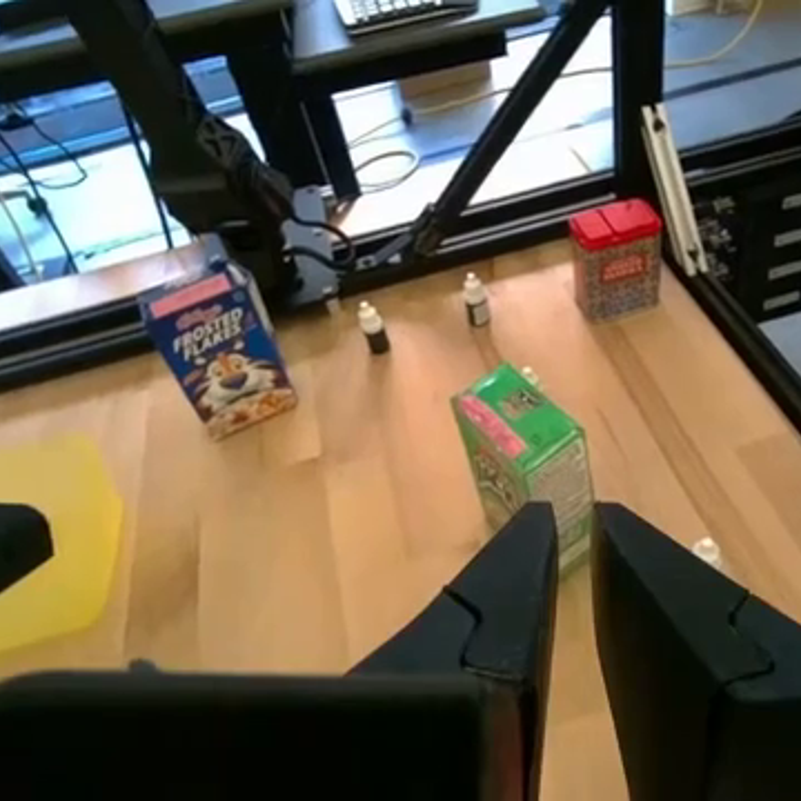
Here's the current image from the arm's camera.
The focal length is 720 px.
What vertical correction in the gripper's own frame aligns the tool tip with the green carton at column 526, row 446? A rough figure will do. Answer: 9 centimeters down.
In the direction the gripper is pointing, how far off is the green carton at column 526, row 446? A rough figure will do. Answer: 24 centimeters.
